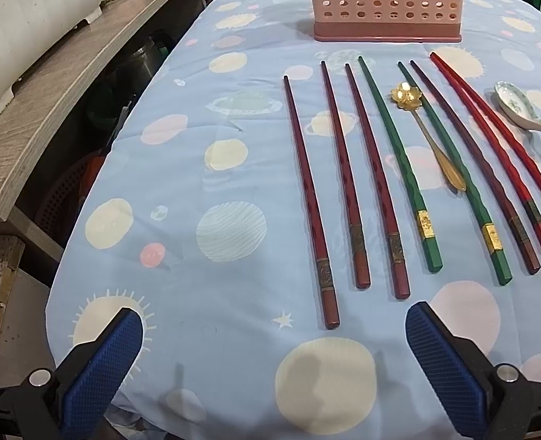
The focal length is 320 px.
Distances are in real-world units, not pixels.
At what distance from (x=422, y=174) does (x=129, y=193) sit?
22.6 centimetres

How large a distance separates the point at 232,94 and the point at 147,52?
446 millimetres

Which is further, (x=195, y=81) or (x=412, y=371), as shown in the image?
(x=195, y=81)

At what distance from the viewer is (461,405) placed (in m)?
0.066

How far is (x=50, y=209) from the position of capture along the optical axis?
0.540m

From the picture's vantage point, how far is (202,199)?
22.9 centimetres

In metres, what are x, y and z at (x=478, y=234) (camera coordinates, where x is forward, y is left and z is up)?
(0.174, -0.132, -0.010)

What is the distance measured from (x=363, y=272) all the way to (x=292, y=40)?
0.299 m

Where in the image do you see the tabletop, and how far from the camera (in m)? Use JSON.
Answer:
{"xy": [217, 344], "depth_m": 0.169}

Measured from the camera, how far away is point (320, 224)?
0.200 m

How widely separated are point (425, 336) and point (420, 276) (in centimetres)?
8.0

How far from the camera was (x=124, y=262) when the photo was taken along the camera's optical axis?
211mm

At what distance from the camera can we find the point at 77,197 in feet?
1.843

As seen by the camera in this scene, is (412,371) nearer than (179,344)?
Yes

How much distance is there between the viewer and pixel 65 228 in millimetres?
503

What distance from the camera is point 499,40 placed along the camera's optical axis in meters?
0.293

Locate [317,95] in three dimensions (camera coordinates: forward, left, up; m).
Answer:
(0.273, -0.042, 0.111)

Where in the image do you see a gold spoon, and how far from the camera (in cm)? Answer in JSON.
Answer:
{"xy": [428, 133], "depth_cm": 22.7}
